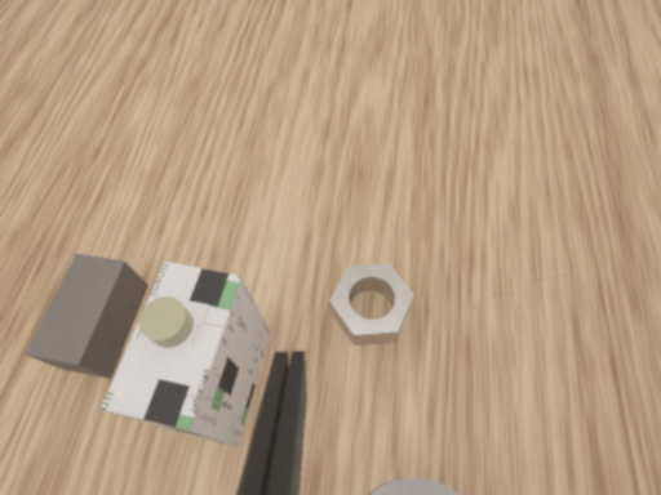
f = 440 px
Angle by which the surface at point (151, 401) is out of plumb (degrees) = 90
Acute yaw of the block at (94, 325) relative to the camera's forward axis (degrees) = 15
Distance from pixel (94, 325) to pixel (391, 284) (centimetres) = 15.1
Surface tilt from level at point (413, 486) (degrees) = 0
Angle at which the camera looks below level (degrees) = 62
